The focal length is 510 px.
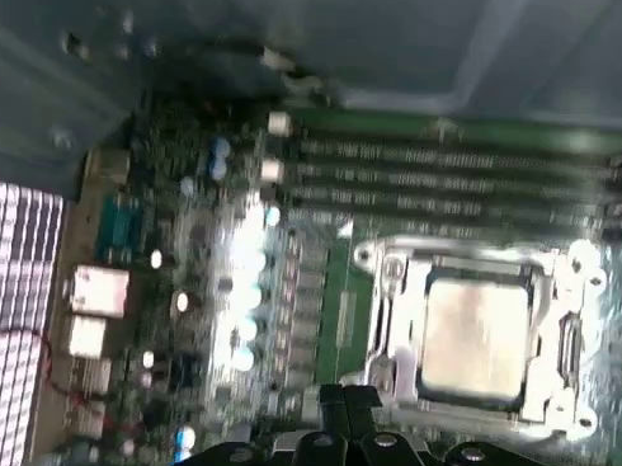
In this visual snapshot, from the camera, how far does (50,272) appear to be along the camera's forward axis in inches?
7.60

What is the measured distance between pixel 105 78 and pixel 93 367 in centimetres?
12.0

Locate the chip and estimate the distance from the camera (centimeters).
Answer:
(477, 335), 20.3 centimeters

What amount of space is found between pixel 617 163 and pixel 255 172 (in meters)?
0.154

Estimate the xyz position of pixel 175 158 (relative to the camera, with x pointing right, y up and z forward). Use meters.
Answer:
(-0.063, 0.035, 0.233)

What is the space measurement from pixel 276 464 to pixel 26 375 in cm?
12.4

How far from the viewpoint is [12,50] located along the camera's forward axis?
12.8cm

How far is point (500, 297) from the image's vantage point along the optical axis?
0.203 meters

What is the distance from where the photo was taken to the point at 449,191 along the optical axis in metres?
0.215

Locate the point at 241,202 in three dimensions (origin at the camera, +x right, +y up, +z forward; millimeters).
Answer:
(-31, 14, 227)

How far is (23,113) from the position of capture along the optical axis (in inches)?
5.78

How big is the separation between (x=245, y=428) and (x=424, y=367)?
0.076 m

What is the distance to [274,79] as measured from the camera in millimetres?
203

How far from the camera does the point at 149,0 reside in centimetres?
15.3

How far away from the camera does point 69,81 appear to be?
5.93 inches

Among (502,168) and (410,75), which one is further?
(502,168)

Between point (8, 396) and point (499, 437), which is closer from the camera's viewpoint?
point (8, 396)

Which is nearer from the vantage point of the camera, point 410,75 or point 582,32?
point 582,32
